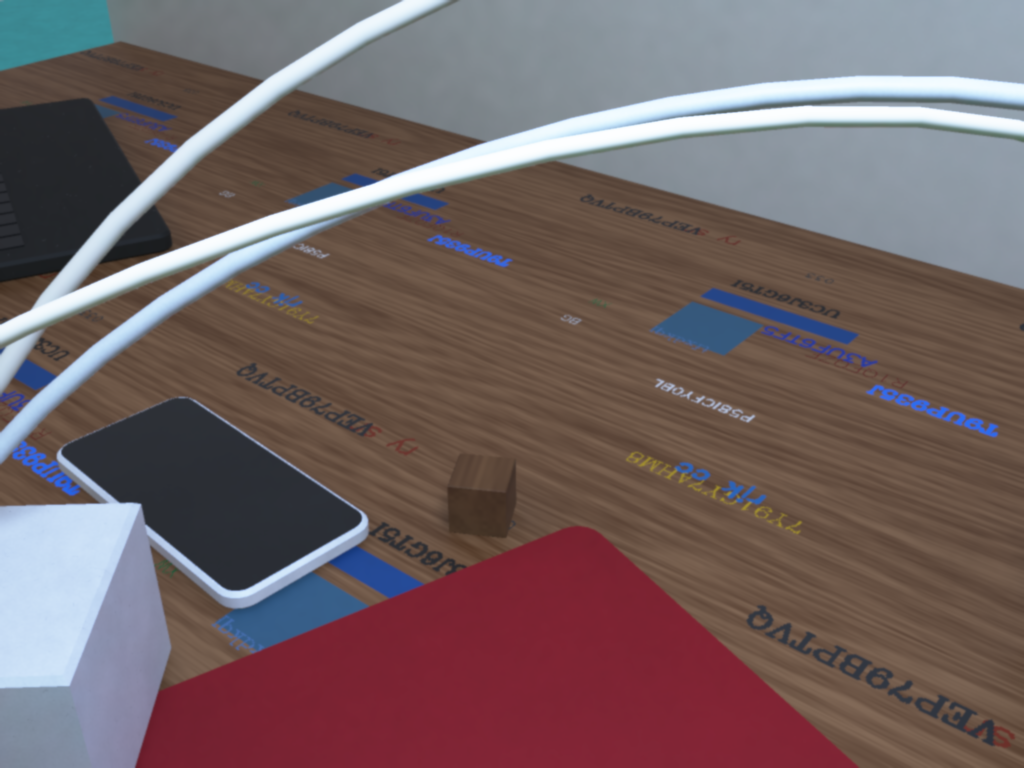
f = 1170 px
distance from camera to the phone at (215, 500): 48.0 centimetres
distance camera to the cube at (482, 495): 46.1 centimetres
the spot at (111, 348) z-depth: 33.5 centimetres
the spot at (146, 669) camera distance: 38.4 centimetres
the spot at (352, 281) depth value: 67.2 centimetres
